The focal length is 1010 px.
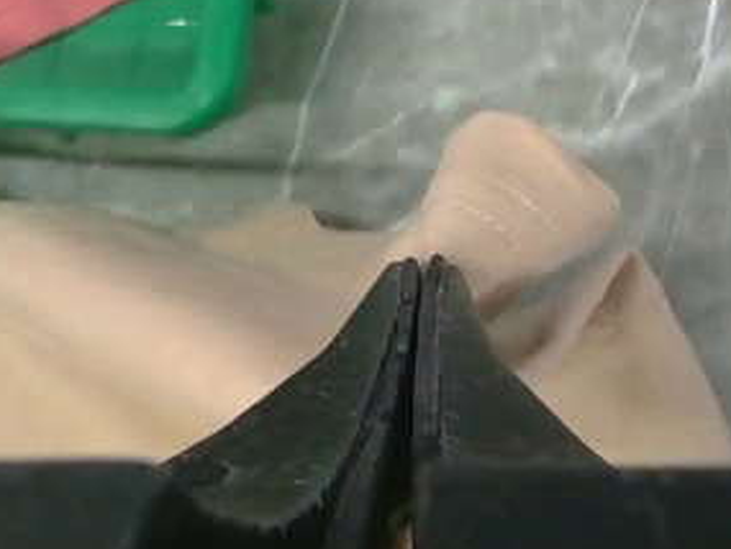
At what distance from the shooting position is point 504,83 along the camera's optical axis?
318 mm

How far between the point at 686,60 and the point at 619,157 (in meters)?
0.04

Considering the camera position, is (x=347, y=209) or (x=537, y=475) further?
(x=347, y=209)

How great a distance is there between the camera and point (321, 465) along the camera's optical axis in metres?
0.08

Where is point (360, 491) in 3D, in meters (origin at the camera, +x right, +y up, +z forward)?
(0.000, -0.015, 0.072)

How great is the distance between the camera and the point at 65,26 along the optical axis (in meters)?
0.33

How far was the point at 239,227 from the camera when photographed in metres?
0.32

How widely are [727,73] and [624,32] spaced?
3.5 cm

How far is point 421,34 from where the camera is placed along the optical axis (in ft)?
1.06

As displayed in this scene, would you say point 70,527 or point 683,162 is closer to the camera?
point 70,527

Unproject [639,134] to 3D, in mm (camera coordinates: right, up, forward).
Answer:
(87, 44, 312)

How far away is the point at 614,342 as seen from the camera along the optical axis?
216mm

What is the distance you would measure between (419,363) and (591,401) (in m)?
0.12

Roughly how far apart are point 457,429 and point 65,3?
11.23 inches

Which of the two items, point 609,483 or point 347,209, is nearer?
point 609,483

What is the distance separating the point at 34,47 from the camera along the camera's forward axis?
1.096ft

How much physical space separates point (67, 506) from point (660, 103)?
0.30 metres

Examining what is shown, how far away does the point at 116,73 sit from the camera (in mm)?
330

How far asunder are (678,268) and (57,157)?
201mm

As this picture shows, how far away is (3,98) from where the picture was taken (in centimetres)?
27.0

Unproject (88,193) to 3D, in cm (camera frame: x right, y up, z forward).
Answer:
(-8.8, 2.7, 33.2)
